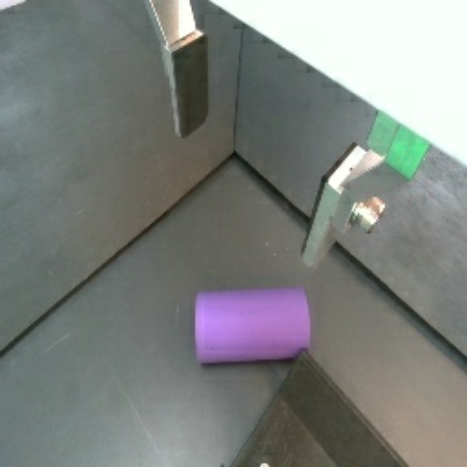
Q: What's the end-to-end length of the purple cylinder?
(A) 0.064 m
(B) 0.150 m
(C) 0.229 m
(D) 0.098 m
A: (D)
Q: How far is the purple cylinder from me, looking through this camera?
(A) 0.248 m
(B) 0.546 m
(C) 0.167 m
(D) 0.368 m
A: (A)
